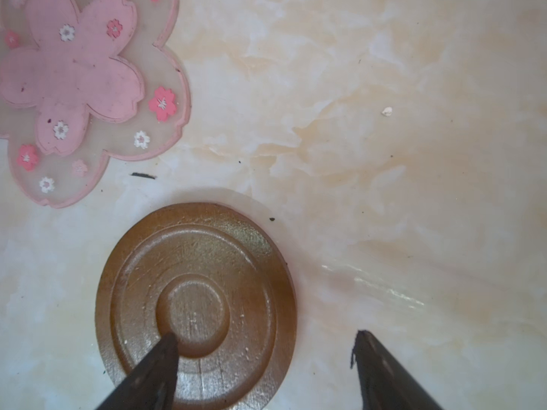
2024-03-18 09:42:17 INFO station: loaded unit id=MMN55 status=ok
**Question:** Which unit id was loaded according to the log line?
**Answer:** MMN55

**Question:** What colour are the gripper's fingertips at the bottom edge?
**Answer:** Black or dark grey

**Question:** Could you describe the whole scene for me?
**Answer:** A round brown disc with raised rings lies on a pale, cream-coloured surface with a marbled pattern. Part of a translucent, flower-shaped piece with pink and white blossoms shows in the top left corner. Two dark gripper fingers reach in from the bottom edge, and a few small specks are scattered on the surface.

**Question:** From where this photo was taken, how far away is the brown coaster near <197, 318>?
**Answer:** 13.7 centimeters.

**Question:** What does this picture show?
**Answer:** It shows a round brown disc and part of a pink flower-shaped coaster on a cream marbled surface, with two dark gripper fingers at the bottom.

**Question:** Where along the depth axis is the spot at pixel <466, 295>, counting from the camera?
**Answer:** 13.0 centimeters.

